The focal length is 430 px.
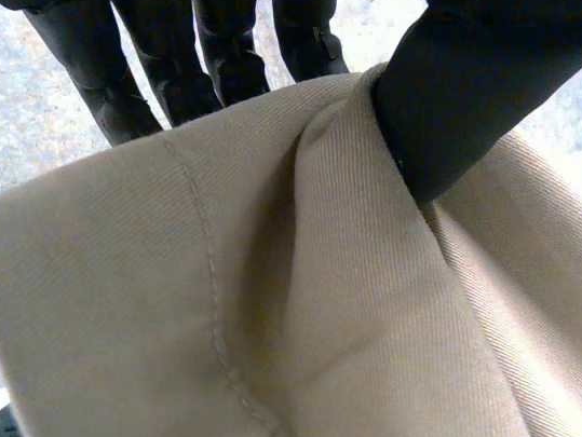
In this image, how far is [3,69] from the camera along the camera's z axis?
545mm

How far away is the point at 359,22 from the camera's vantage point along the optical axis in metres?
0.71

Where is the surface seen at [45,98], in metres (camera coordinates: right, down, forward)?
(-0.331, -0.162, 0.566)

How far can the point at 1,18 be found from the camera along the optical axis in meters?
0.54

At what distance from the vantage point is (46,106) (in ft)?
1.86

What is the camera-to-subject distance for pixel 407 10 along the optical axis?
0.74 m

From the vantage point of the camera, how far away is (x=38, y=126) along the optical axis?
0.57 metres

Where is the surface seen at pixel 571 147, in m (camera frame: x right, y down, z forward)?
(0.622, -0.158, 0.937)

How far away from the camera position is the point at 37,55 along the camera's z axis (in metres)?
0.56

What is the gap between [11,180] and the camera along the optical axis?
0.56m

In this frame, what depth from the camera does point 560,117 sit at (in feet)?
2.99
